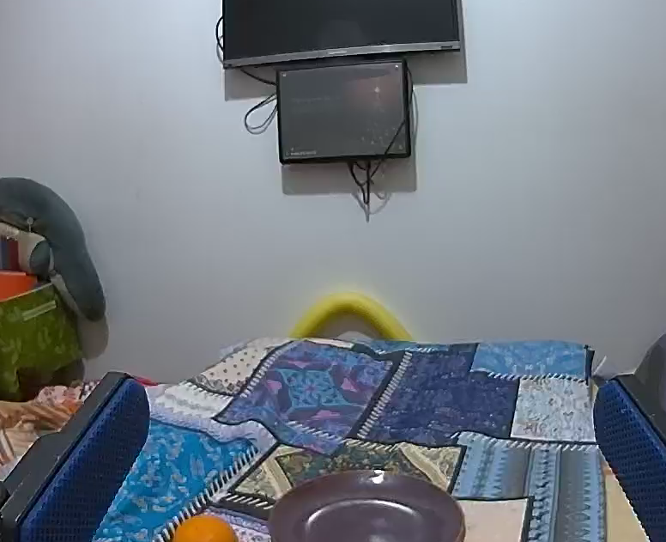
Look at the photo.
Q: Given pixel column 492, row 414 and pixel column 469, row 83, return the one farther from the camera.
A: Pixel column 469, row 83 is the more distant one.
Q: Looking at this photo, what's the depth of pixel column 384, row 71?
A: Looks like 145cm.
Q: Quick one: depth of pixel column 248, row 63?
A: 151cm, roughly.
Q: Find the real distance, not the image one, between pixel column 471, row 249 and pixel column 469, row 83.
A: Around 50cm, point to point.
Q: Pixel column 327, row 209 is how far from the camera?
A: Approximately 163cm.
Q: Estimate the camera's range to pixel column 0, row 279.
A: Close to 146cm.
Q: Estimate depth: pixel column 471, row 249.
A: About 158cm.
